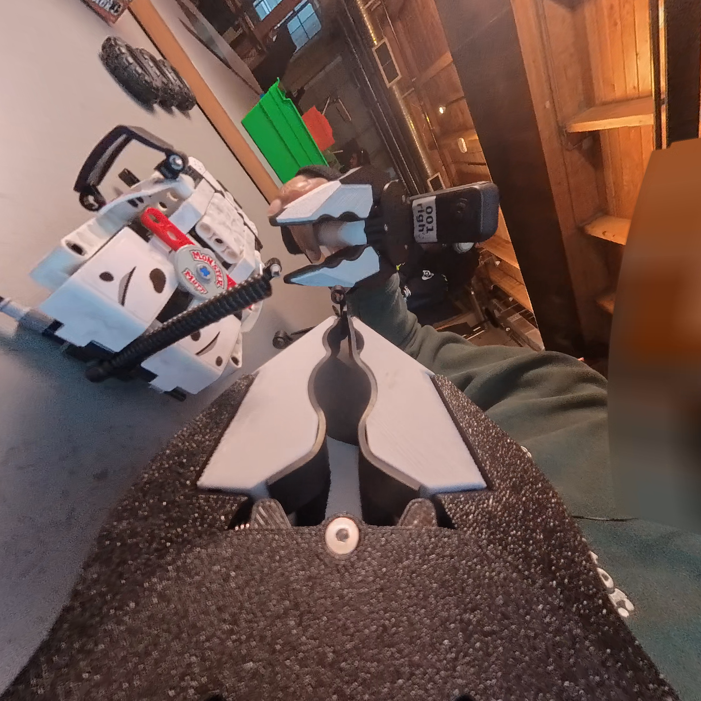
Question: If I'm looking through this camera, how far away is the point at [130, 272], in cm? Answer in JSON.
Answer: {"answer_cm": 10.2}

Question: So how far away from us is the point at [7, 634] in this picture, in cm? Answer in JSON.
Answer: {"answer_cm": 8.8}

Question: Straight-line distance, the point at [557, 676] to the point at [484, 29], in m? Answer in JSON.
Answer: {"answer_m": 4.368}

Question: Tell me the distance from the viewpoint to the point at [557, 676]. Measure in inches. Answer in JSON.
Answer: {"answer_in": 1.5}

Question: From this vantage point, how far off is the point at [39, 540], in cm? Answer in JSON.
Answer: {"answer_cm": 10.3}

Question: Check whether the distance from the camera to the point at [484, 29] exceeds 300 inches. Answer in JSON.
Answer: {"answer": false}

